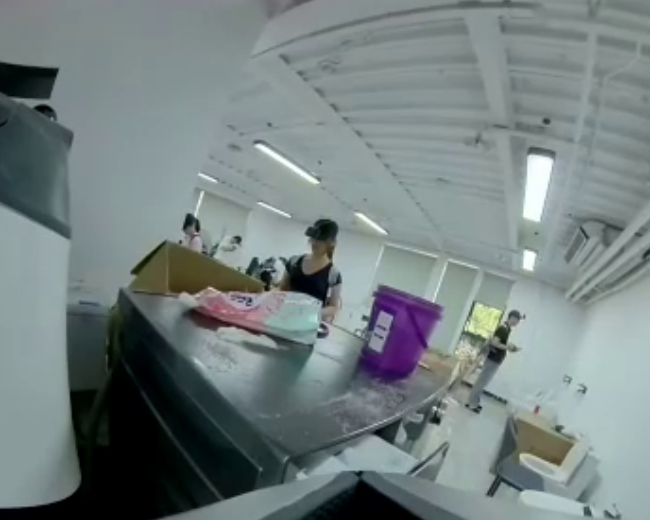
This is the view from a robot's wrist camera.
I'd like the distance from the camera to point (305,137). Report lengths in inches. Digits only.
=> 141.6
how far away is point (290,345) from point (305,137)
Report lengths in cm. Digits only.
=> 352.5
